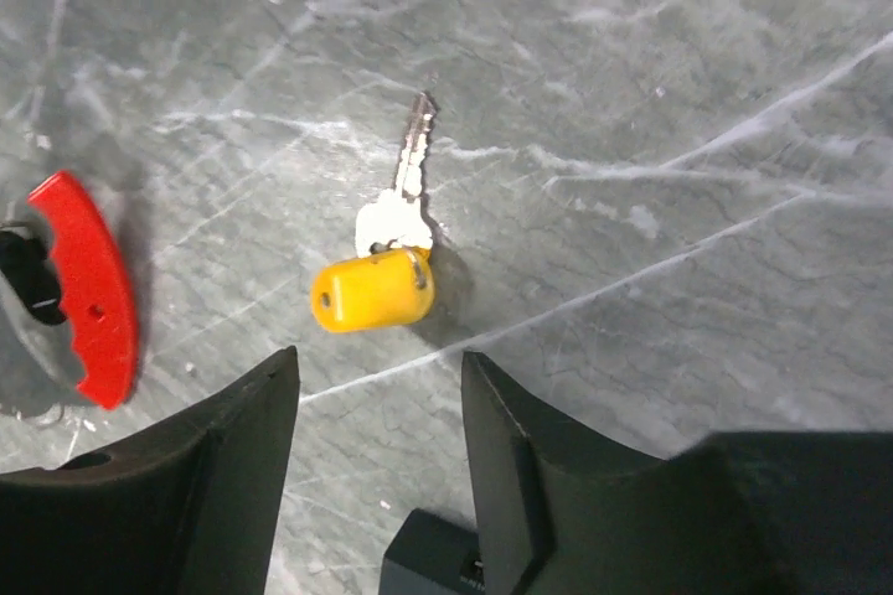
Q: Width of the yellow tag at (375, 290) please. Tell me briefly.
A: 2.1 cm or so.
